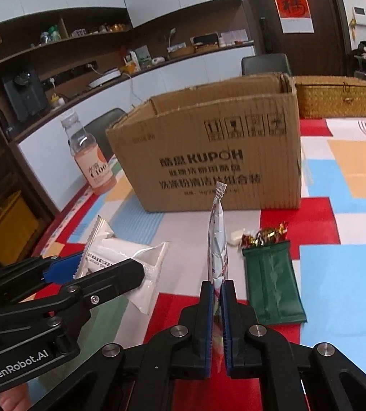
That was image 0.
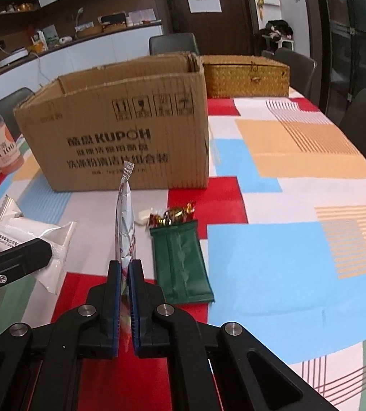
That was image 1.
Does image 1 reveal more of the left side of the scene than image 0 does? no
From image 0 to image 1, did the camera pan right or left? right
